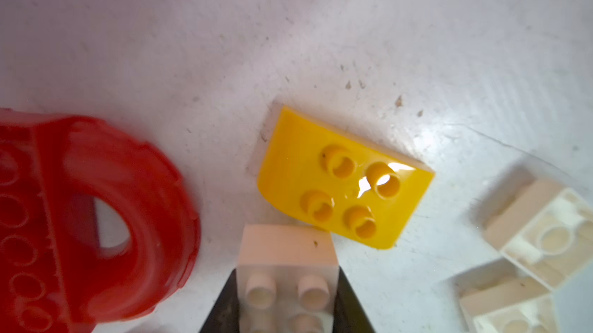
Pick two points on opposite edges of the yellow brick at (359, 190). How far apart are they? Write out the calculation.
Actual size ≈ 5.6 cm
Edge pixels: (265, 152), (413, 213)
Apparent size = √((413 - 265)² + (213 - 152)²) = 160 px
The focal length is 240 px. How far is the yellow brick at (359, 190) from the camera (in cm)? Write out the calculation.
Depth = focal length × actual size / apparent size = 240 × 5.6 / 160 = 8.4 cm
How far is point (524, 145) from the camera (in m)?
0.093
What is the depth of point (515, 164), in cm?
9.5
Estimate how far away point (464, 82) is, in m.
0.087
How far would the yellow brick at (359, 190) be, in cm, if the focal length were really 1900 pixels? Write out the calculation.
Depth = focal length × actual size / apparent size = 1900 × 5.6 / 160 = 66.5 cm
